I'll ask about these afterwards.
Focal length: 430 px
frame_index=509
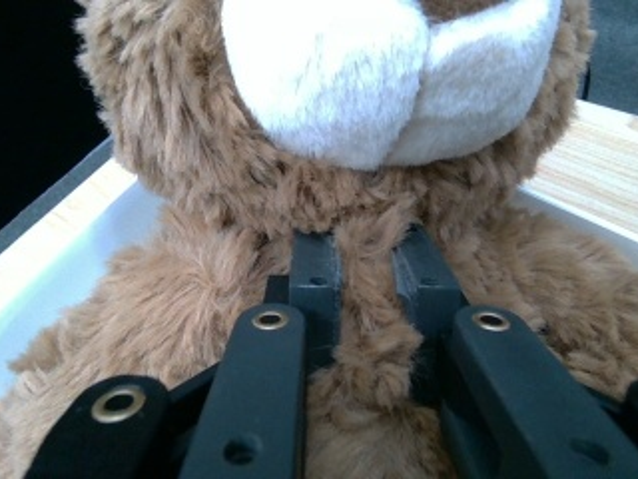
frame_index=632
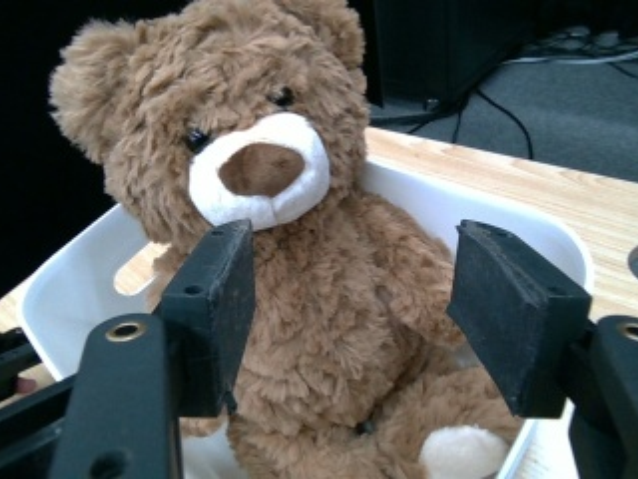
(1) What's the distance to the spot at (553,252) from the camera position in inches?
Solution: 7.4 in
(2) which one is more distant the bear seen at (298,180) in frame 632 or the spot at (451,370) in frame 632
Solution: the spot at (451,370) in frame 632
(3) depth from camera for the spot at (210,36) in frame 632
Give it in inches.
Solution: 7.1 in
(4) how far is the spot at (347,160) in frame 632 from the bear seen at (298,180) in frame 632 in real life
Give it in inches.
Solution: 1.7 in
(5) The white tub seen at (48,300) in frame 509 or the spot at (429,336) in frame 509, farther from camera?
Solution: the white tub seen at (48,300) in frame 509
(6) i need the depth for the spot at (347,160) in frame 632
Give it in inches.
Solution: 8.4 in
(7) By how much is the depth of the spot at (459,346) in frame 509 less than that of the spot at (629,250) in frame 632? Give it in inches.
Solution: 10.4 in
